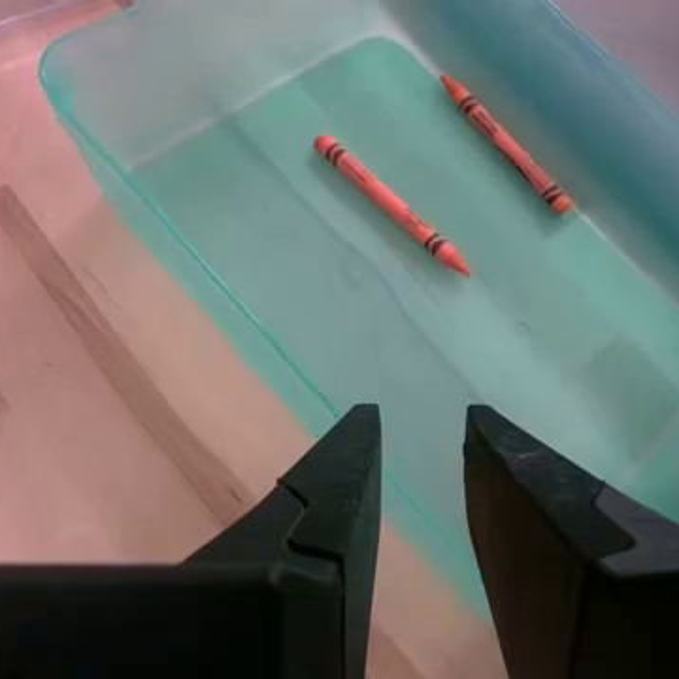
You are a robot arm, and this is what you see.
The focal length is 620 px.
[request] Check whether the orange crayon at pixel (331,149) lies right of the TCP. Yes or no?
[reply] no
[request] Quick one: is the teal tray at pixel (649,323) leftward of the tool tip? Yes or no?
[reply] no
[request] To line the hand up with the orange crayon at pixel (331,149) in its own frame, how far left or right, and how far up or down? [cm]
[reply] left: 3.1cm, up: 3.7cm
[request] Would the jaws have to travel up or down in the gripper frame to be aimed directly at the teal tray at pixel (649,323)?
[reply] down
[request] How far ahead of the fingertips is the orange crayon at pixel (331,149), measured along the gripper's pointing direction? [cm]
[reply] around 18.8cm
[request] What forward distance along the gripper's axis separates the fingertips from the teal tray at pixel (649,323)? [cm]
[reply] around 16.9cm
